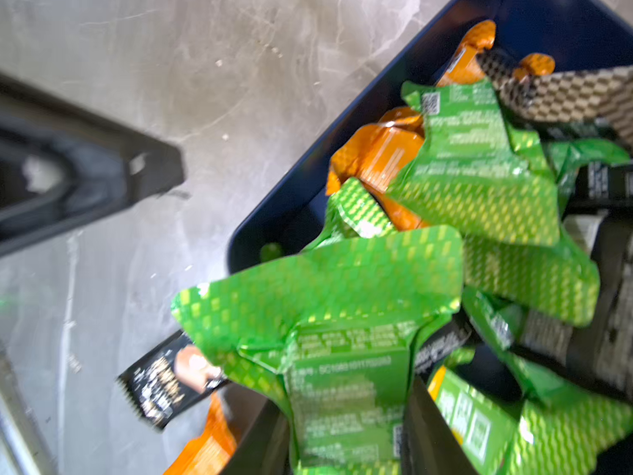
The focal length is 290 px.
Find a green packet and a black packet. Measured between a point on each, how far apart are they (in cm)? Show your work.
Green packet: at (467, 184), depth ≈ 12.3 cm
Black packet: at (160, 398), depth ≈ 18.9 cm
Offset across the image ≈ 21.5 cm
Depth offset = 18.9 − 12.3 = 6.6 cm
Straight-line distance = √(offset across the image² + depth offset²) = √(21.5² + 6.6²) = 22.5 cm
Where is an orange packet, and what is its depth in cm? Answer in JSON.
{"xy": [205, 456], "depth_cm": 18.1}
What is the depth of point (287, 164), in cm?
19.4
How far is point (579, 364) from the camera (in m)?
0.108
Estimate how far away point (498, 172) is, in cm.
12.3
